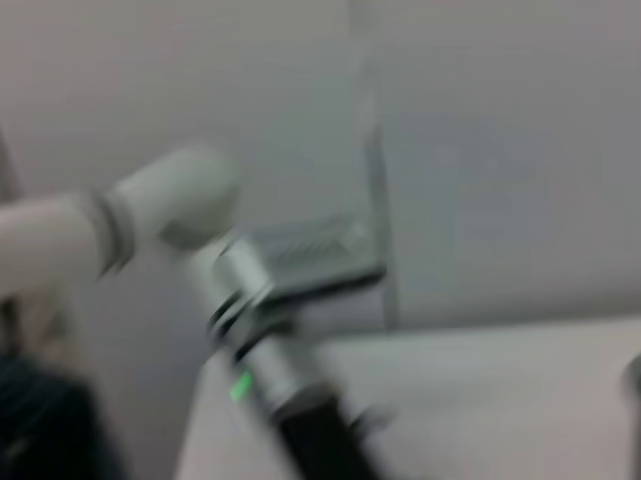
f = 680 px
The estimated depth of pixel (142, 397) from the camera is 34.3 inches.
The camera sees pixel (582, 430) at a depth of 25.0 inches.
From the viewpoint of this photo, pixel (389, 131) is 27.3 inches away.
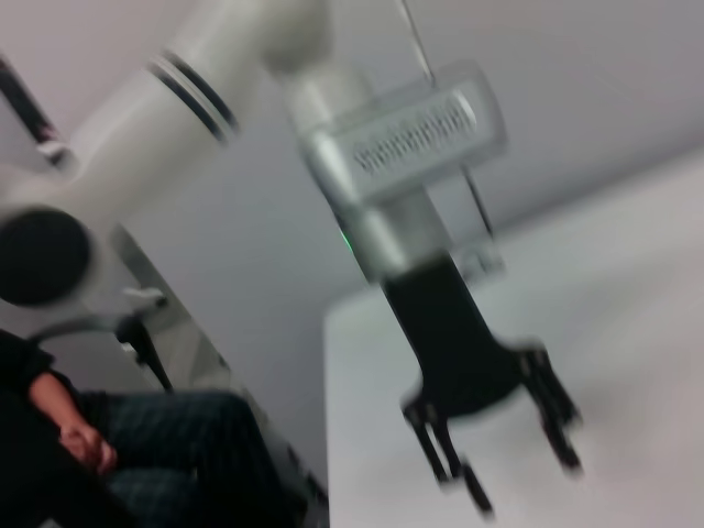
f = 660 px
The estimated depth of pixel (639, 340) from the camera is 21.6 inches.
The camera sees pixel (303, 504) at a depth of 59.3 inches.
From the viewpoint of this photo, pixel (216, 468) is 50.7 inches away.
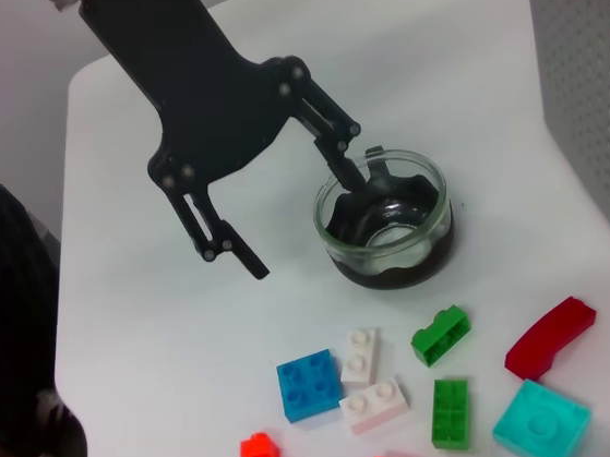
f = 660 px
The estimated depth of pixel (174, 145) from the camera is 11.5 inches.
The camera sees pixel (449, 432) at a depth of 12.1 inches.
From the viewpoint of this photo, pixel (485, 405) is 12.6 inches away.
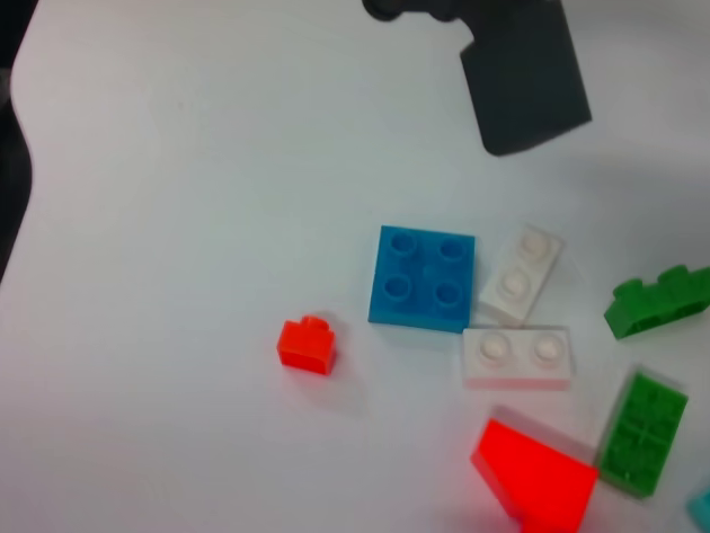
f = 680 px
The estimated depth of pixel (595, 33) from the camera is 10.6 inches.
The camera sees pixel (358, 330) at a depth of 8.6 inches.
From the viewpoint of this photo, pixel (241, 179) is 9.6 inches away.
